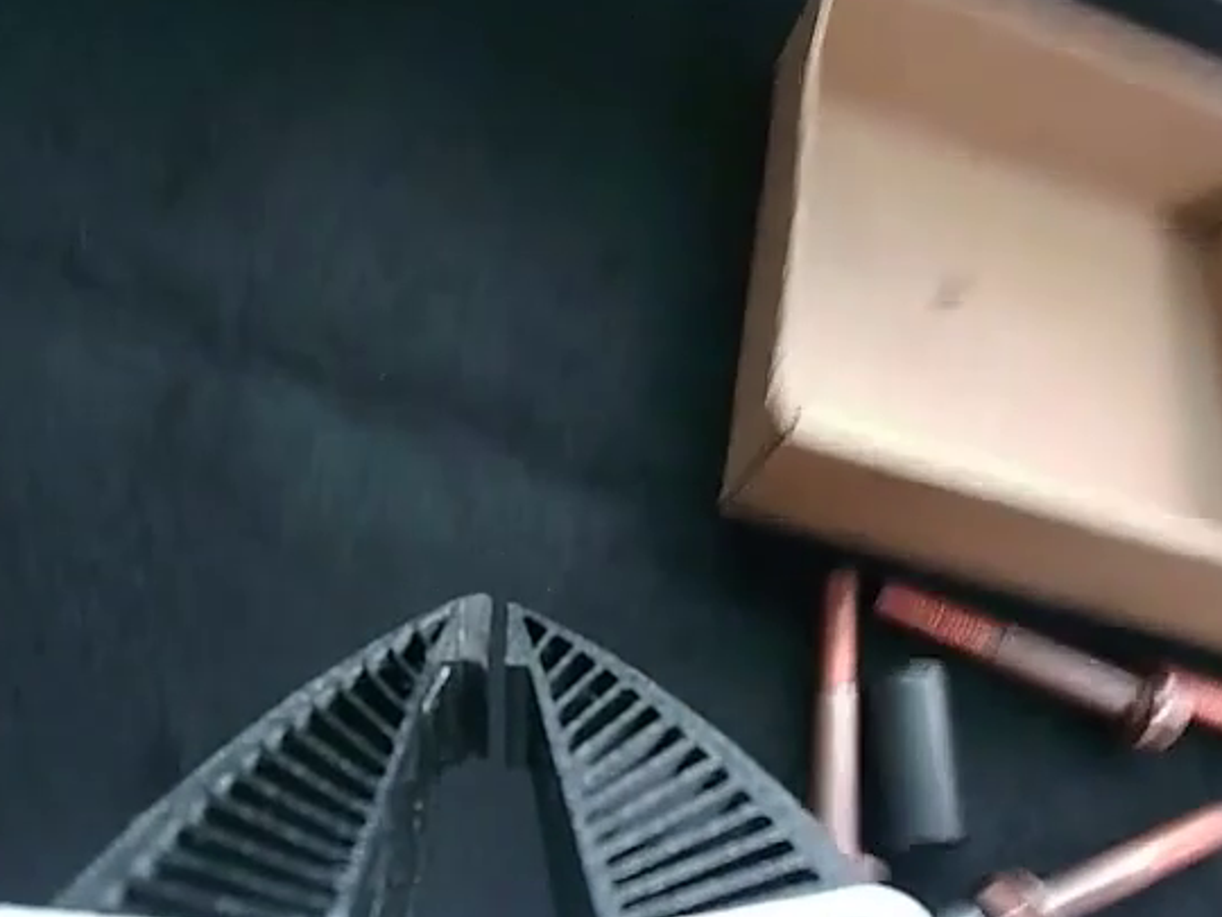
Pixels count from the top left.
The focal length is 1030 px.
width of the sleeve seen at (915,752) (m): 0.017
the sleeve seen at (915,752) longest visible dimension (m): 0.033
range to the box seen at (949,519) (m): 0.204
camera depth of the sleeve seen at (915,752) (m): 0.196
